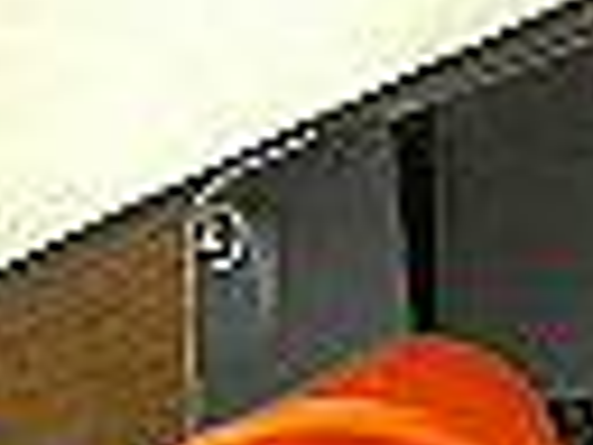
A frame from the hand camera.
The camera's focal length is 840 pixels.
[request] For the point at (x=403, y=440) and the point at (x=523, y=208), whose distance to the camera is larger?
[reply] The point at (x=523, y=208).
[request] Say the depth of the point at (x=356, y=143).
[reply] 62.2 centimetres.
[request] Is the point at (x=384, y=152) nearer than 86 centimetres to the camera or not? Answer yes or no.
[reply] Yes.
